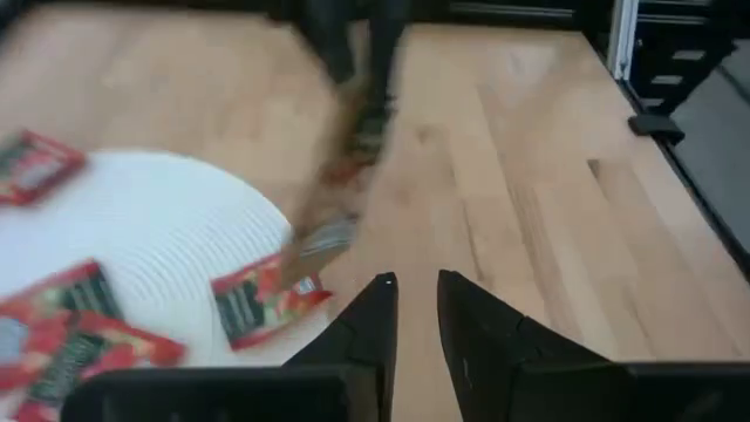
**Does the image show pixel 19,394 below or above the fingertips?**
In the image, pixel 19,394 is below the fingertips.

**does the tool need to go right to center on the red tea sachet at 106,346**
No.

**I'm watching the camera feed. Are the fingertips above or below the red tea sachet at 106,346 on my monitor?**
The fingertips appear above the red tea sachet at 106,346 in the image.

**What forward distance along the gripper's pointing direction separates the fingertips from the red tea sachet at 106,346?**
Estimated 96 mm.

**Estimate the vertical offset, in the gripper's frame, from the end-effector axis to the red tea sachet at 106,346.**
Move the gripper 102 mm down.

